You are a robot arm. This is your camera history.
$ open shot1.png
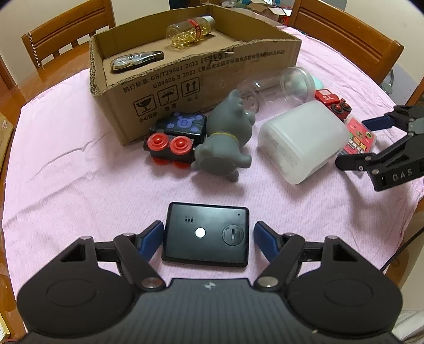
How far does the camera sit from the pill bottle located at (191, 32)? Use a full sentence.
From the viewpoint of this photo, the pill bottle located at (191, 32) is 268mm away.
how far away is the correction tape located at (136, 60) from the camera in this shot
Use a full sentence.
The scene depth at the correction tape located at (136, 60) is 246mm.
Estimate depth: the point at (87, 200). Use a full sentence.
The estimated depth of the point at (87, 200) from the camera is 168mm.
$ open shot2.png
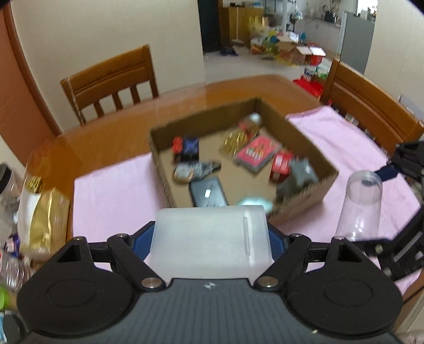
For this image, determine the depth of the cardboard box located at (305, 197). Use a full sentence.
From where the picture was taken, the cardboard box located at (305, 197) is about 247mm away.
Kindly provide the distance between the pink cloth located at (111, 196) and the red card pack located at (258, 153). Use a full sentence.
Between the pink cloth located at (111, 196) and the red card pack located at (258, 153), the distance is 292mm.
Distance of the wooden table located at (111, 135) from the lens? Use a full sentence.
The wooden table located at (111, 135) appears at a camera distance of 471mm.
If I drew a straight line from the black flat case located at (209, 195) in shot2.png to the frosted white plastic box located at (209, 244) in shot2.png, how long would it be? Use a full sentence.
The black flat case located at (209, 195) in shot2.png and the frosted white plastic box located at (209, 244) in shot2.png are 194mm apart.
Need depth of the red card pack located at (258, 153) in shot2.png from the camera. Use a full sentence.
The camera's distance to the red card pack located at (258, 153) in shot2.png comes out to 352mm.
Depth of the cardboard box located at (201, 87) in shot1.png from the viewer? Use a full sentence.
By my estimate, the cardboard box located at (201, 87) in shot1.png is 186mm from the camera.
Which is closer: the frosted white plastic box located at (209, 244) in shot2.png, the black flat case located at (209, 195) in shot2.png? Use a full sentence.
Looking at the frosted white plastic box located at (209, 244) in shot2.png and the black flat case located at (209, 195) in shot2.png, the camera sits closer to the frosted white plastic box.
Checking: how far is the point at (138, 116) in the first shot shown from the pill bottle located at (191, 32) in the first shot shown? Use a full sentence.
The distance from the point at (138, 116) in the first shot shown to the pill bottle located at (191, 32) in the first shot shown is 215mm.
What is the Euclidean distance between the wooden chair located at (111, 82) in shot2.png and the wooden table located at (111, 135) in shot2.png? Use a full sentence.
As the crow flies, the wooden chair located at (111, 82) in shot2.png to the wooden table located at (111, 135) in shot2.png is 347mm.
